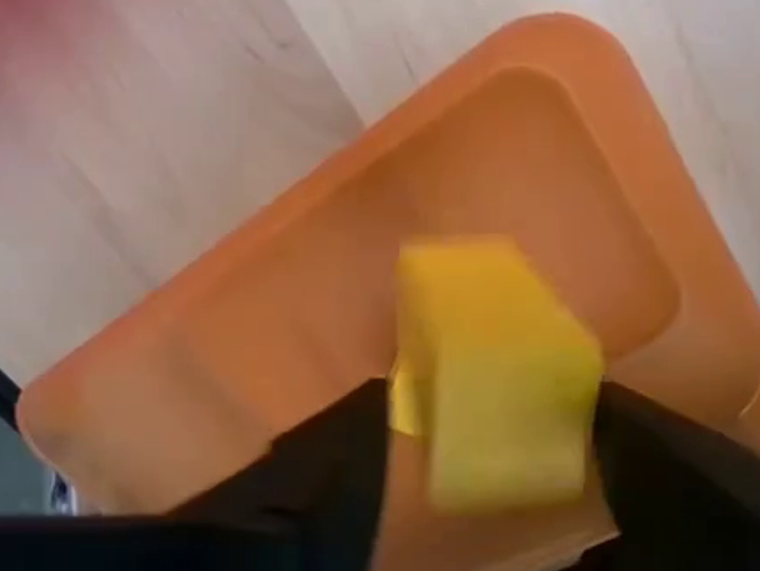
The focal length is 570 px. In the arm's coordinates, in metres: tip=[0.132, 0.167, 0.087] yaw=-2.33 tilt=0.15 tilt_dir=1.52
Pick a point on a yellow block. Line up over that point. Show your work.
Yellow block: pixel (494, 377)
Where the gripper would land: (500, 398)
Error right in the picture ≈ -0.001 m
Error up in the picture ≈ 0.010 m
Picture right, in the arm's axes = (cos(yaw), sin(yaw)) = (cos(-2.33), sin(-2.33)) = (-0.688, -0.725)
Picture up, in the arm's axes = (-sin(yaw), cos(yaw)) = (0.725, -0.688)
Move = error right × picture right + error up × picture up = -0.001 × (-0.688, -0.725) + 0.010 × (0.725, -0.688) = (0.008, -0.006) m
New position = tip + move = (0.132, 0.167) + (0.008, -0.006) = (0.140, 0.161) m
Length of the move = √(0.008² + (-0.006)²) = 0.010 m
Lined up already (within 0.02 m)? 0.010 < 0.02, so yes
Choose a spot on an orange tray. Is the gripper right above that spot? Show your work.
Orange tray: pixel (230, 386)
Where the gripper would land: (500, 398)
Error right in the picture ≈ -0.109 m
Error up in the picture ≈ -0.069 m, after correcting for the viewing angle (in raw pixels, the point is above the landing spot)
Picture right, in the arm's axes = (cos(yaw), sin(yaw)) = (cos(-2.33), sin(-2.33)) = (-0.688, -0.725)
Picture up, in the arm's axes = (-sin(yaw), cos(yaw)) = (0.725, -0.688)
Move = error right × picture right + error up × picture up = -0.109 × (-0.688, -0.725) + (-0.069) × (0.725, -0.688) = (0.025, 0.126) m
New position = tip + move = (0.132, 0.167) + (0.025, 0.126) = (0.157, 0.293) m
Length of the move = √(0.025² + 0.126²) = 0.128 m
Lined up (within 0.02 m)? 0.128 ≥ 0.02, so no
